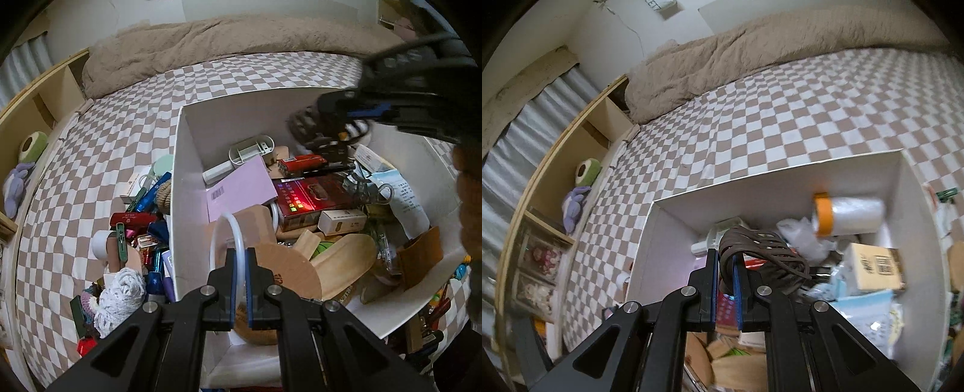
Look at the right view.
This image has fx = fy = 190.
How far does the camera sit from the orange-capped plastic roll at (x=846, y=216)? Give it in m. It's 0.155 meters away.
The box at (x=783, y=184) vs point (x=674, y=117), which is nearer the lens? It's the box at (x=783, y=184).
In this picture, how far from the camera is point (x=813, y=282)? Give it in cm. Maybe 16.9 centimeters.
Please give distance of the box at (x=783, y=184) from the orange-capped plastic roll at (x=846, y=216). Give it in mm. They're about 73 millimeters apart.
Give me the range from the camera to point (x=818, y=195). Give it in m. About 0.177 meters.
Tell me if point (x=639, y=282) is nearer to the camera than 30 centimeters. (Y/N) Y.
